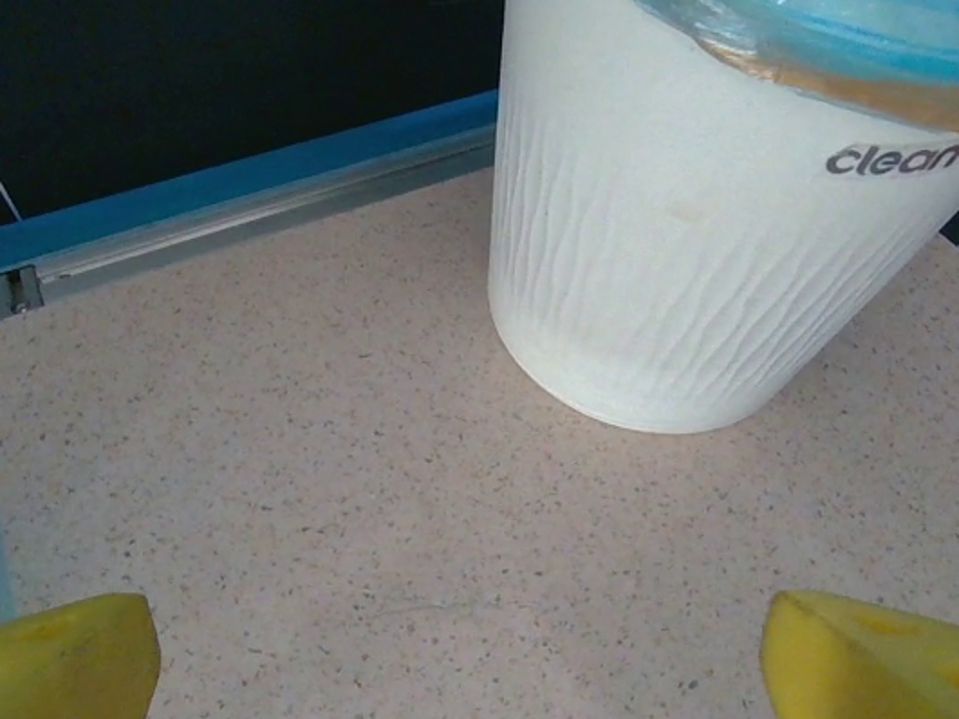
is the bin at (752, 112) more right than the gripper fingers
Yep.

Measured only along the gripper's pointing direction, how far away from the fingertips is the bin at (752, 112), in cm? Digits only.
19

Along the hand's up/down axis, how far is the bin at (752, 112) from the gripper's pointing line, in cm?
4 up

